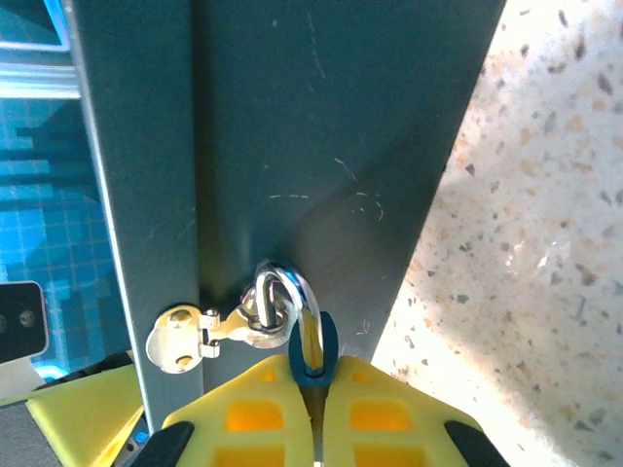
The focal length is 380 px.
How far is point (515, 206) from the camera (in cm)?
7.6
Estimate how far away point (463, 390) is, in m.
0.096
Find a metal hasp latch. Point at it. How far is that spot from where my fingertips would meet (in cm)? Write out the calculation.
Where the fingertips would meet: at (318, 378), depth ≈ 9.3 cm
Metal hasp latch: at (187, 335), depth ≈ 8.3 cm
Ahead = object depth - fingertip depth = 8.3 - 9.3 = -1.0 cm
Right of the fingertips ≈ -2.9 cm
Down from the fingertips ≈ -1.3 cm
Straight-line distance = √(ahead² + right² + down²) = √((-1.0)² + (-2.9)² + (-1.3)²) = 3.3 cm
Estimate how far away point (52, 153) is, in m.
0.670
